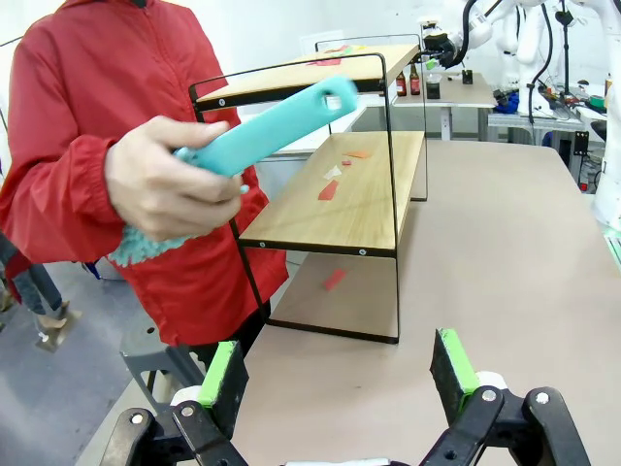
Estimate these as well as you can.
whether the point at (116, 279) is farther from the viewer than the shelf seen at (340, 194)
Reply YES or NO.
YES

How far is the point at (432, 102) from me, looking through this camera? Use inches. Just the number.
71.7

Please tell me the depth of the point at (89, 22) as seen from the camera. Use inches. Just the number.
15.0

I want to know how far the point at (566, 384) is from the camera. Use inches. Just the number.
13.3

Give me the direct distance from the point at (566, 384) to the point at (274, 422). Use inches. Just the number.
14.7

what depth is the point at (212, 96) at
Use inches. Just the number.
13.3

